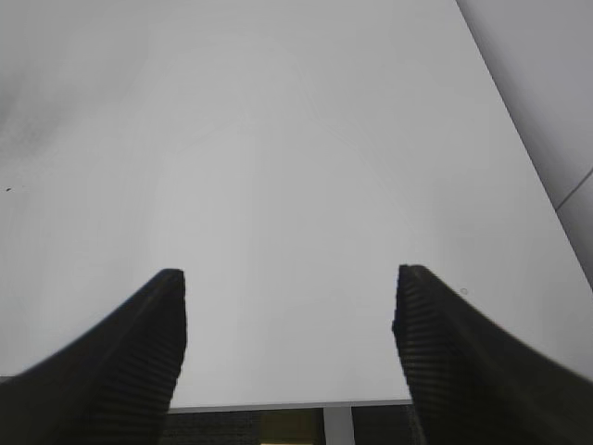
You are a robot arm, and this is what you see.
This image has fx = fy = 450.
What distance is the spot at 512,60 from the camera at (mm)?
around 541 millimeters

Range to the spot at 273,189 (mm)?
around 431 millimeters

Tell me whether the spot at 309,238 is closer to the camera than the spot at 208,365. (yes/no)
no

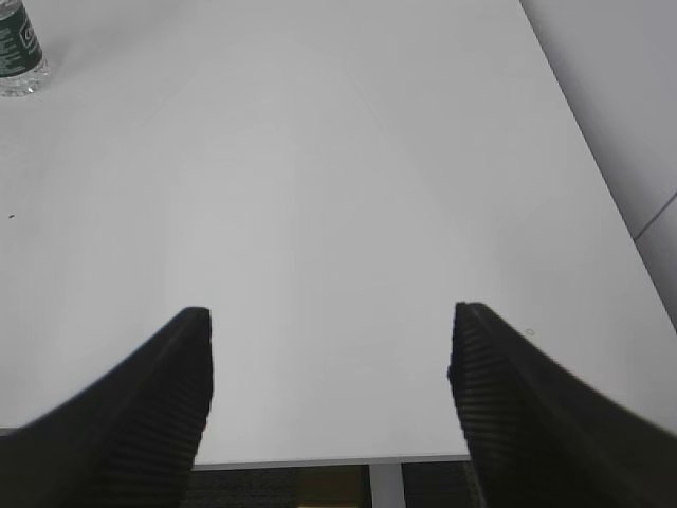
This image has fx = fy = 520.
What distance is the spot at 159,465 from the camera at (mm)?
around 87 millimeters

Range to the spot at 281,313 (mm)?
around 379 millimeters

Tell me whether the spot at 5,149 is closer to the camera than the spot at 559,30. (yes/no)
yes

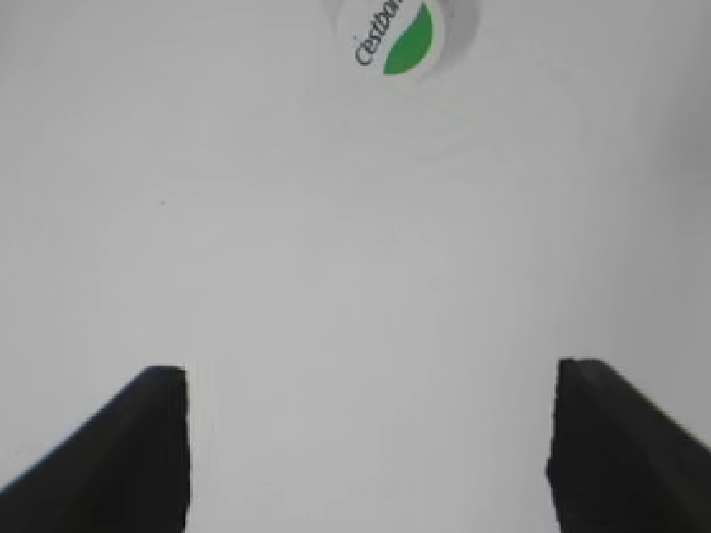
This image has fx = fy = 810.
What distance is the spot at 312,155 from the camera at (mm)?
around 237 millimeters

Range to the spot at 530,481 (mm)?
around 266 millimeters

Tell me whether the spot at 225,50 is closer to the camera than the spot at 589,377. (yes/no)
no

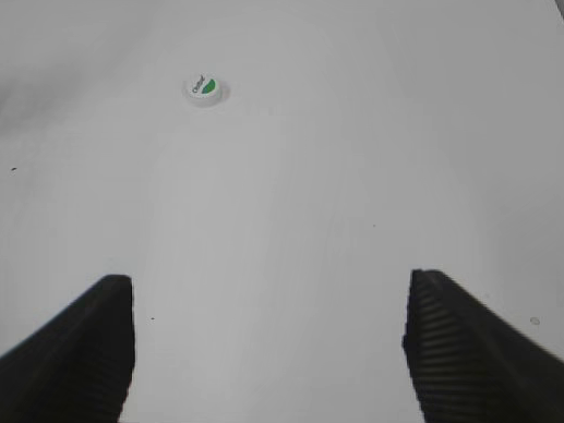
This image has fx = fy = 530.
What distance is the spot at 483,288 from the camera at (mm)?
around 386 millimeters

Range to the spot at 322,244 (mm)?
around 401 millimeters

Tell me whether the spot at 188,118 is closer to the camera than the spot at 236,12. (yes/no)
yes

